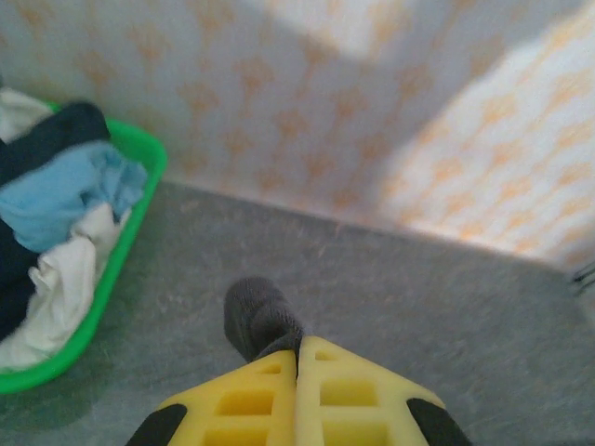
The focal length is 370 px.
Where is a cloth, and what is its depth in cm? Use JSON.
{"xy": [67, 276], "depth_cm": 35.2}
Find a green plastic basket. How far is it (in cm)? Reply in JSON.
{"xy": [139, 146], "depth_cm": 54.1}
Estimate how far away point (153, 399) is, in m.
0.427
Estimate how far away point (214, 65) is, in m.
0.498
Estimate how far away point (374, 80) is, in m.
0.509
